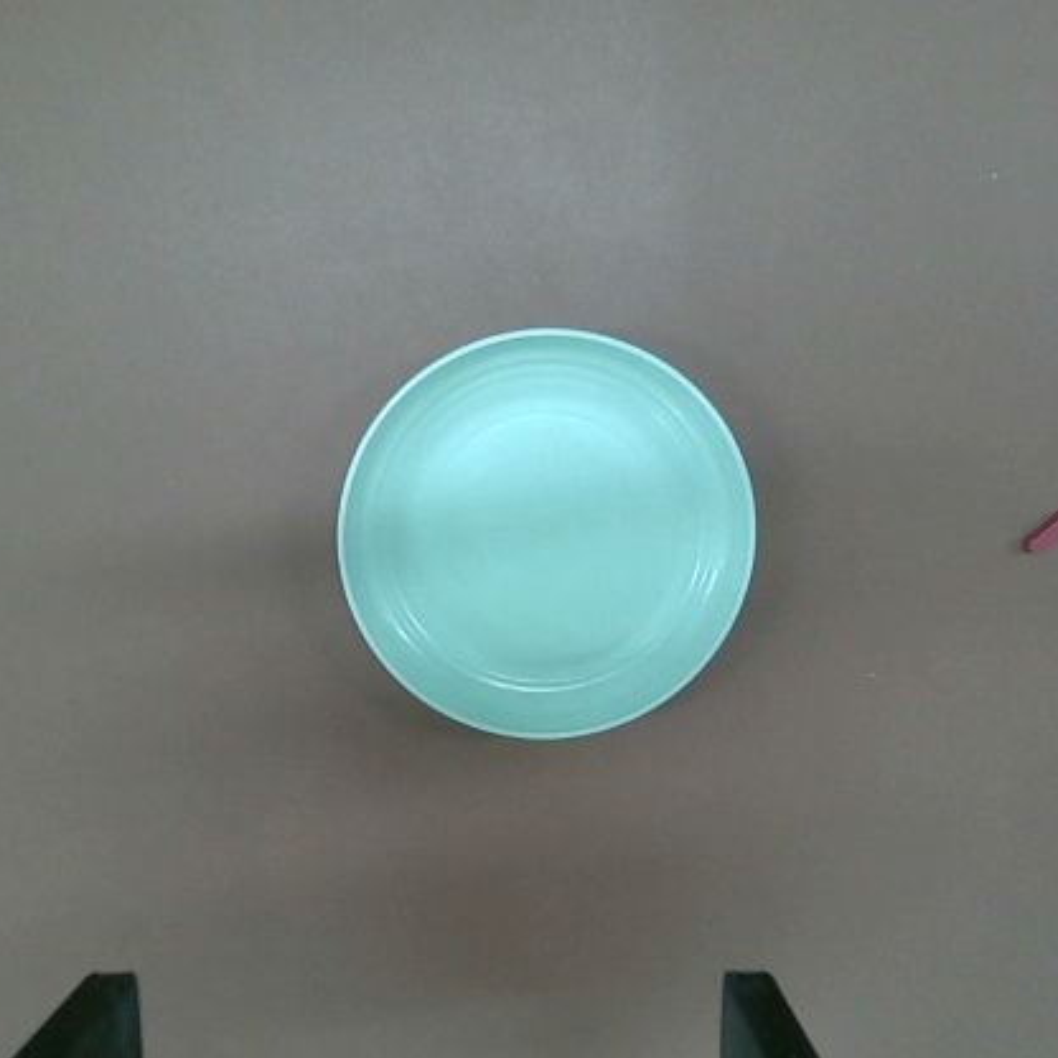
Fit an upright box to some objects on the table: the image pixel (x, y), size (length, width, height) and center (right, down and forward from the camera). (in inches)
turquoise plate: [542, 532], [7.5, 7.5, 0.9], [0.3, 0.2, 19.0] in

